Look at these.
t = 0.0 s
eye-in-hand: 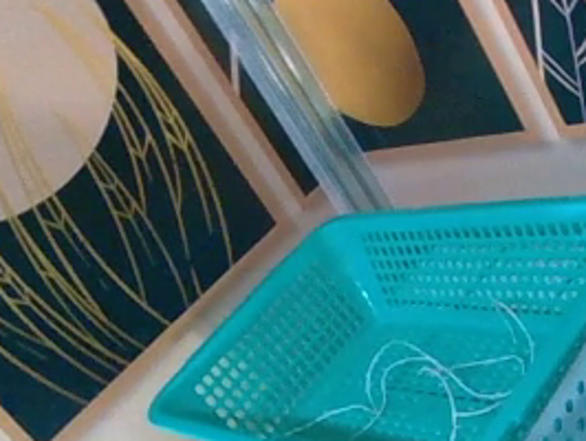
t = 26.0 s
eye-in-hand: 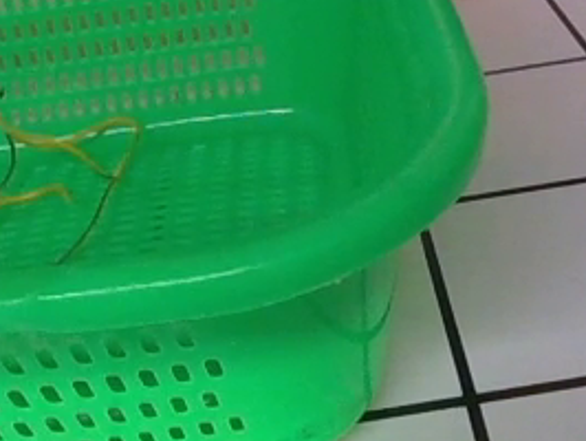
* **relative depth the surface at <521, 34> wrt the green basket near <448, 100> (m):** 0.252
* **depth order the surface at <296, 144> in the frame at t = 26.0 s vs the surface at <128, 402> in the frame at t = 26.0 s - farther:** surface at <296, 144> in the frame at t = 26.0 s
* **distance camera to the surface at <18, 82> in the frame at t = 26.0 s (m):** 0.391
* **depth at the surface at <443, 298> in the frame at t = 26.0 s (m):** 0.282
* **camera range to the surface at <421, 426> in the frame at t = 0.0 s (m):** 0.658
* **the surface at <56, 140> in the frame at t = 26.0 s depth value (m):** 0.391
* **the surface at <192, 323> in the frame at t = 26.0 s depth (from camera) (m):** 0.181
